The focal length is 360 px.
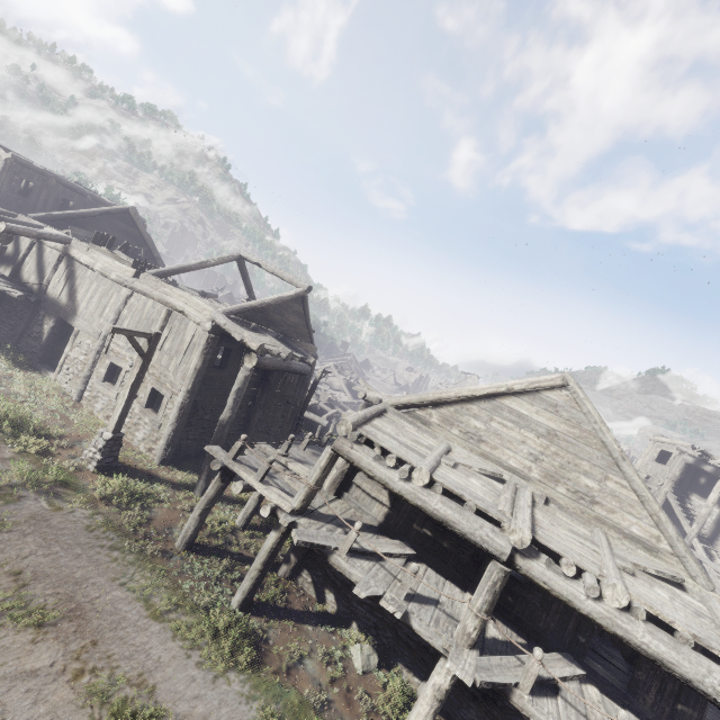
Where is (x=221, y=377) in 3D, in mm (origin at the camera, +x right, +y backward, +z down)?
(-5723, -14828, 718)

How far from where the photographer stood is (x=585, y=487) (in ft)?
30.0

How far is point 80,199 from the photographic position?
24.3 meters

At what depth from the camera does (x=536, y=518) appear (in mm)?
8266

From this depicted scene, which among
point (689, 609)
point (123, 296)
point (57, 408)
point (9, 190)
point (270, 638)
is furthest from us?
point (9, 190)

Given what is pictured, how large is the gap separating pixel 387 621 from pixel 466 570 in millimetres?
2616

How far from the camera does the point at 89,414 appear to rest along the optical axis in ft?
46.6

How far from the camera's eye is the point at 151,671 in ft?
22.1

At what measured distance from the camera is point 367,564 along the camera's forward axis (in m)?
8.44

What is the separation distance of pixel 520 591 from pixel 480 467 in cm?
314

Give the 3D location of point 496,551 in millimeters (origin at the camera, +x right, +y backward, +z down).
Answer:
(2790, -7348, 3915)

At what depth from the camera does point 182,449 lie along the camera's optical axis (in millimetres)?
14211

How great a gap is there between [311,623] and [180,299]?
12.0m

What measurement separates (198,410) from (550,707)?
13297 mm

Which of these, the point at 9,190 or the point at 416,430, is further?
the point at 9,190

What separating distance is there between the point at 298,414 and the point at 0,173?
21689mm

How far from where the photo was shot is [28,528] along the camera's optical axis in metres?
8.34

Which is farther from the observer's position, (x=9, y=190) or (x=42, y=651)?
(x=9, y=190)

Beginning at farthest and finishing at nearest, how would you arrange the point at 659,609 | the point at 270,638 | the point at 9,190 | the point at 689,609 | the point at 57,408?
the point at 9,190
the point at 57,408
the point at 270,638
the point at 689,609
the point at 659,609

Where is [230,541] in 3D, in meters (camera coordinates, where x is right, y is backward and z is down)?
(-4.05, -11.23, 5.67)

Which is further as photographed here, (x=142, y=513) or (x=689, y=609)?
(x=142, y=513)

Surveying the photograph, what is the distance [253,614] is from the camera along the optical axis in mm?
9234

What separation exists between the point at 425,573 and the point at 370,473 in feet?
10.3
